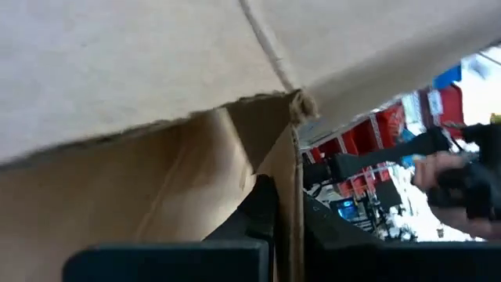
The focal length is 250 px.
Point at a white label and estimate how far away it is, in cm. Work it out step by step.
Position in the image: (434, 95)
Opposite edges: (433, 90), (437, 114)
Size in the image = √((437 - 433)² + (114 - 90)²) = 24 px
Physical size ≈ 23.9 cm
Distance from the camera = focal length · physical size / size in the image = 250 · 23.9 / 24 = 249.0 cm
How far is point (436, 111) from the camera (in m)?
2.48
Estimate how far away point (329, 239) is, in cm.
5.8
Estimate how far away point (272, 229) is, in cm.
6.4
